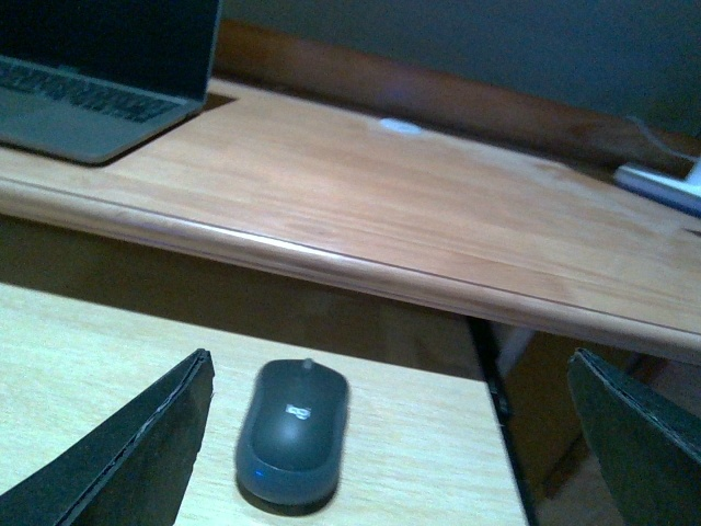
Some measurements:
Tell me the distance from the viewpoint to the mouse.
21.5cm
Lateral offset direction of the mouse relative to the TCP: left or right?
left
